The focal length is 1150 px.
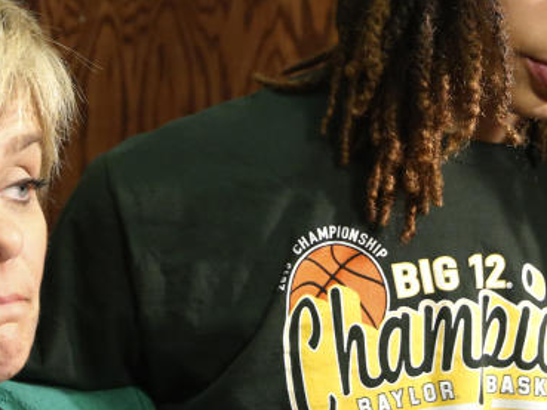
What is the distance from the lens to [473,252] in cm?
109

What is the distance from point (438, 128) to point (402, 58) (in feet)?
0.25

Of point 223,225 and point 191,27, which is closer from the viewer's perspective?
point 223,225

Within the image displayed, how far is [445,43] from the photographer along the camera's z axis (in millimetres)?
1057

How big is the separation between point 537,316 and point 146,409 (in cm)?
38

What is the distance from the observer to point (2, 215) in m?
0.81

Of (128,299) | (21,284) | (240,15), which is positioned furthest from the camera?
(240,15)

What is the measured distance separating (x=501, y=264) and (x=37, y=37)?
0.49 metres

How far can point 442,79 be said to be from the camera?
1.05m

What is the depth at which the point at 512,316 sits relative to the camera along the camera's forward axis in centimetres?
109

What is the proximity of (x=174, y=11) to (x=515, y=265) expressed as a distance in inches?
24.1

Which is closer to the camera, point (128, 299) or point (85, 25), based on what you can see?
point (128, 299)

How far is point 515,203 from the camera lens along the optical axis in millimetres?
1137

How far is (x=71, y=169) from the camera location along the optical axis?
1616 mm

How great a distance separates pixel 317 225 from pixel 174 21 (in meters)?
0.55

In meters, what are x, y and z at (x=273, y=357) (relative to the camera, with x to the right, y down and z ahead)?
(0.00, 0.13, 1.01)

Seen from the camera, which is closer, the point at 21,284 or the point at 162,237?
the point at 21,284

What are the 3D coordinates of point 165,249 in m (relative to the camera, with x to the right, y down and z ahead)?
(-0.10, 0.04, 1.02)

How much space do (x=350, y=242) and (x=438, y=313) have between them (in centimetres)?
11

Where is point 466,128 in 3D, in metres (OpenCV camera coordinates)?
(0.18, -0.07, 1.05)

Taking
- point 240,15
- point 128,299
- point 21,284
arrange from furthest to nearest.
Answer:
point 240,15, point 128,299, point 21,284

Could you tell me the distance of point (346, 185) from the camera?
1.07 metres

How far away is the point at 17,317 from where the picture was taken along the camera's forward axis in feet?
2.69
